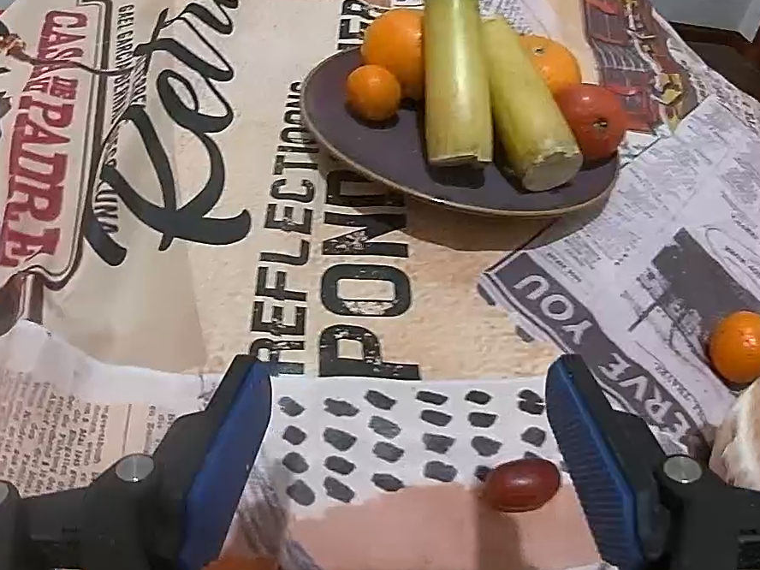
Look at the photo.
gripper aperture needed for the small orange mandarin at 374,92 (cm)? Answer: ~3.1 cm
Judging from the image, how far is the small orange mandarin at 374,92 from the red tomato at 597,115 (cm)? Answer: ~12.7 cm
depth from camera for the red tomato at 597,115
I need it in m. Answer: ~0.280 m
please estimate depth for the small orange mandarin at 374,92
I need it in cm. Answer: ~29.0 cm
